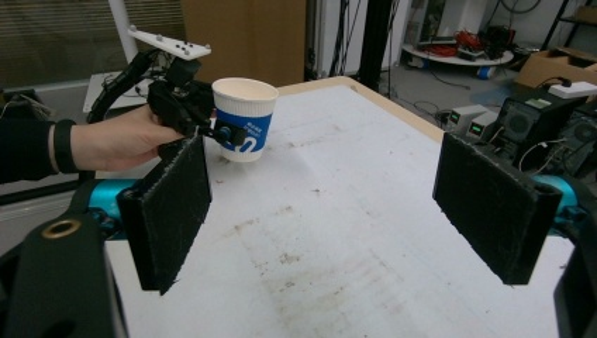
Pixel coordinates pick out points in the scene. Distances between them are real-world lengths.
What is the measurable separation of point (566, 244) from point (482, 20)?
3.53 m

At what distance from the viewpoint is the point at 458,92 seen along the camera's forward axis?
2.46m

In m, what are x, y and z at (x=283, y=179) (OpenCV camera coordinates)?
(-0.021, 0.015, 0.435)

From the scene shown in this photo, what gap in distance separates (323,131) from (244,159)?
7.53 inches

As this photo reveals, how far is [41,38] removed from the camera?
188.3 centimetres

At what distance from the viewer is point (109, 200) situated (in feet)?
0.25

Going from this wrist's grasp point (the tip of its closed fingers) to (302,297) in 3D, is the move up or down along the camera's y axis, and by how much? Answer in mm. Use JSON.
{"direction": "down", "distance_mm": 117}

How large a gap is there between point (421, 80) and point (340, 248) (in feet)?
8.75

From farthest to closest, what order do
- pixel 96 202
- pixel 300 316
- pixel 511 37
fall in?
1. pixel 511 37
2. pixel 300 316
3. pixel 96 202

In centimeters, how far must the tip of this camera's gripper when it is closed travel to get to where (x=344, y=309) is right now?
21.4

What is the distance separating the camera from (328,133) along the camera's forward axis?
1.781ft

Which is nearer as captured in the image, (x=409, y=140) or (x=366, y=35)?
(x=409, y=140)

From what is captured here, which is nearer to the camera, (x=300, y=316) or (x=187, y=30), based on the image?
(x=300, y=316)

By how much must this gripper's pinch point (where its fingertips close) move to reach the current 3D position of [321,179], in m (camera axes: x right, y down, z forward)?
(0.024, 0.009, 0.323)

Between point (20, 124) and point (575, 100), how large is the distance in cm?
192.3

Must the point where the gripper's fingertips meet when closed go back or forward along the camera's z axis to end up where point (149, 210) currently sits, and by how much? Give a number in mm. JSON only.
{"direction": "back", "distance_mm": 42}

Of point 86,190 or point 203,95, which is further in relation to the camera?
point 203,95

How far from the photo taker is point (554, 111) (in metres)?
1.34

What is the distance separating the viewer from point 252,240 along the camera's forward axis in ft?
1.14

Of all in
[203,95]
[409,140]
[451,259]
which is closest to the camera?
[451,259]

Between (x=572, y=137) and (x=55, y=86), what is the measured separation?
9.867 feet

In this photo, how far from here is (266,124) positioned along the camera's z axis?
0.39m

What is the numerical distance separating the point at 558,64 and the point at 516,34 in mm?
1003

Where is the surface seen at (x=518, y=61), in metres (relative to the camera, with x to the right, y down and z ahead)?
(2.072, -1.010, 2.852)

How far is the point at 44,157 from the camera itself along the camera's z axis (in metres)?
0.35

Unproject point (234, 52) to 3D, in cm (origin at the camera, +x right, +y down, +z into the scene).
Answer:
(-39.0, -70.8, 186.7)

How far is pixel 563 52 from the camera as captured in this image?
233.7 cm
